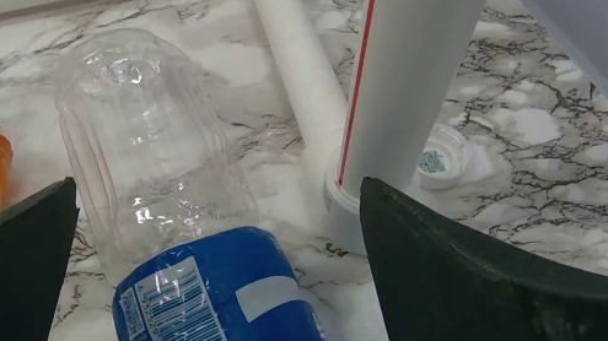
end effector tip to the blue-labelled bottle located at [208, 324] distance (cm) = 3.8
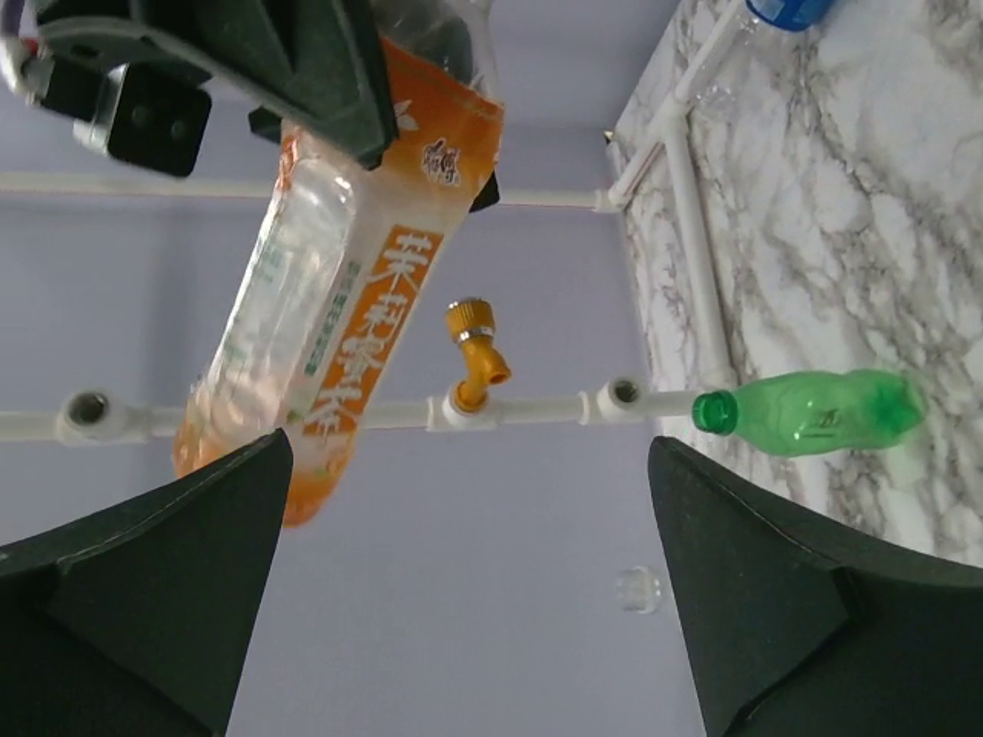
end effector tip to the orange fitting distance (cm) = 32.2
